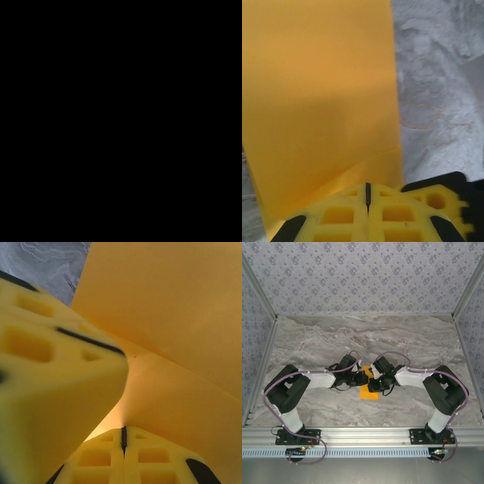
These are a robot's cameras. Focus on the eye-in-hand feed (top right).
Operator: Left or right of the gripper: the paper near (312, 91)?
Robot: left
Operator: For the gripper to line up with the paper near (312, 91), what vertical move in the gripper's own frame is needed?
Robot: 43 mm up
